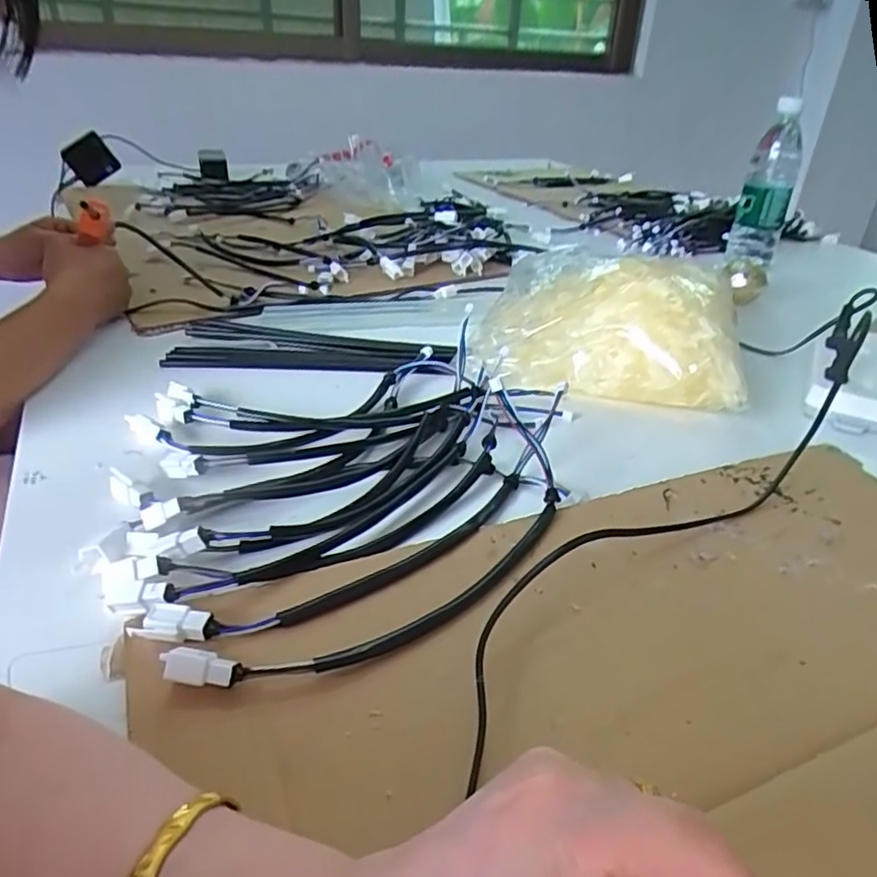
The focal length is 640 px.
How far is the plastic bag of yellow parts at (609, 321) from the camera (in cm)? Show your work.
Endpoints: (470, 342), (743, 370)
Physical size ≈ 25.5 cm
Apparent size = √((743 - 470)² + (370 - 342)²) = 274 px
Distance from the camera = focal length · physical size / apparent size = 640 · 25.5 / 274 = 59.6 cm
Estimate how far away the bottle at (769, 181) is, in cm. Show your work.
Endpoints: (794, 96), (747, 259)
Physical size ≈ 24.2 cm
Apparent size = √((794 - 747)² + (259 - 96)²) = 170 px
Distance from the camera = focal length · physical size / apparent size = 640 · 24.2 / 170 = 91.1 cm
